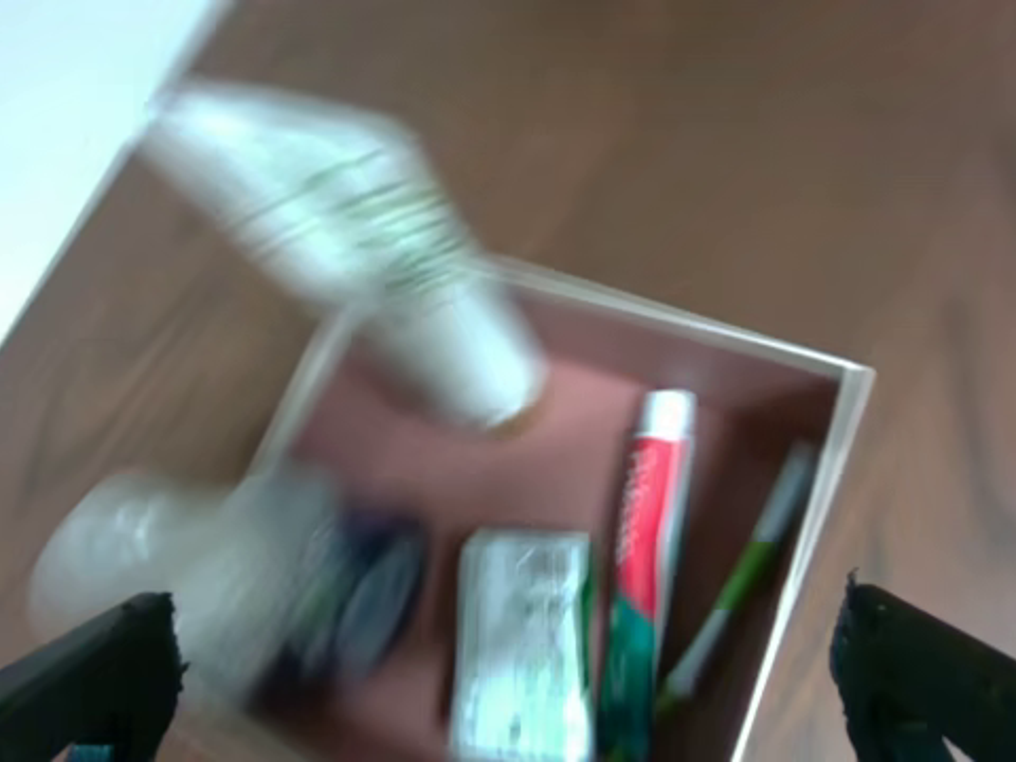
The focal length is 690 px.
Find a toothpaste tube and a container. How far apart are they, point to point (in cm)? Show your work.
Toothpaste tube: at (663, 445), depth ≈ 30.0 cm
Container: at (779, 392), depth ≈ 25.5 cm
Offset across the image ≈ 4.0 cm
Depth offset = 30.0 - 25.5 = 4.5 cm
Total distance = √(offset across the image² + depth offset²) = √(4.0² + 4.5²) = 6.0 cm
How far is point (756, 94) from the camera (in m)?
0.360
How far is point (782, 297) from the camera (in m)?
0.319
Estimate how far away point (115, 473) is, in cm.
40.3
